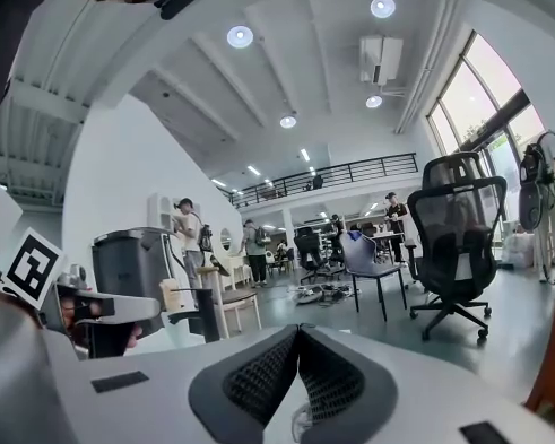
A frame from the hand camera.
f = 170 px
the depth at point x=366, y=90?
464.8 cm

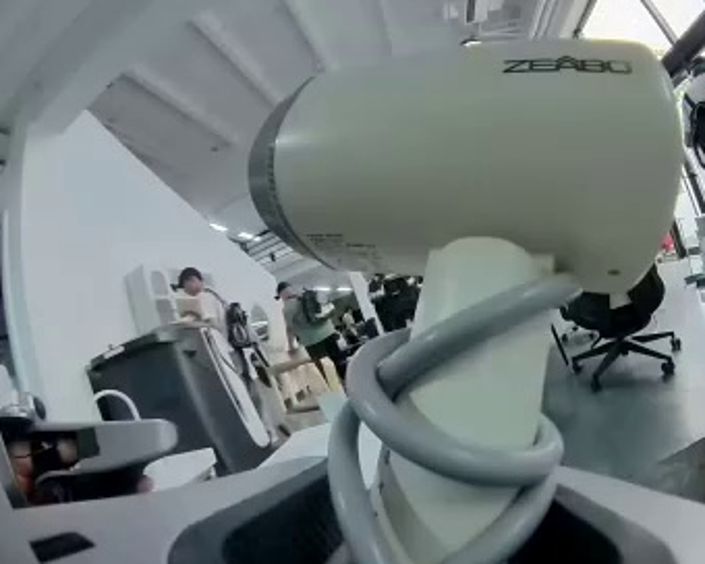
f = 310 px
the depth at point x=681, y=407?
76.5 cm

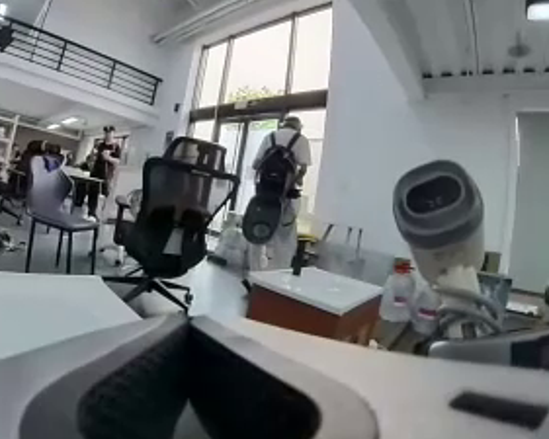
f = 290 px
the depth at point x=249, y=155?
552.6 cm

